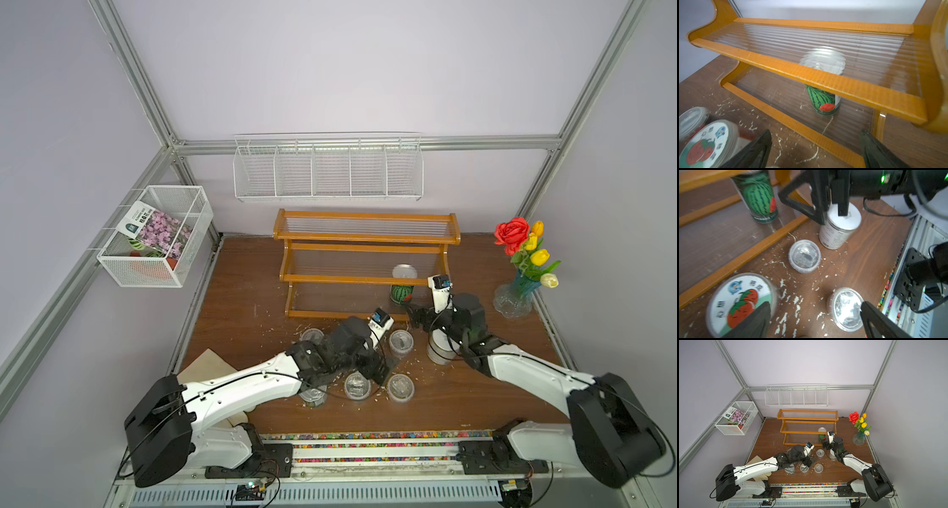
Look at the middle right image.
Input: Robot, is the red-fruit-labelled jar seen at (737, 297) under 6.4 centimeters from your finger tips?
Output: No.
